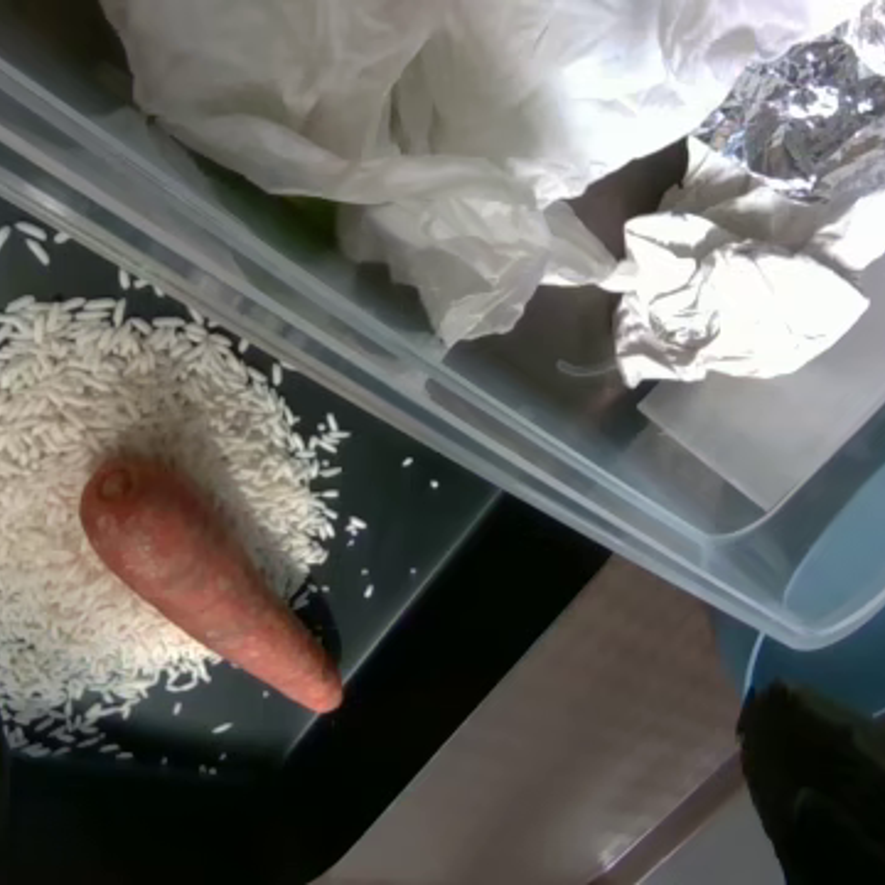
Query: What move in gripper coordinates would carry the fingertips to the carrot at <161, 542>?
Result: left by 0.046 meters, down by 0.028 meters, forward by 0.082 meters
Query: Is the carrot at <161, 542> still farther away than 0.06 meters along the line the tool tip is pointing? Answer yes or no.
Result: yes
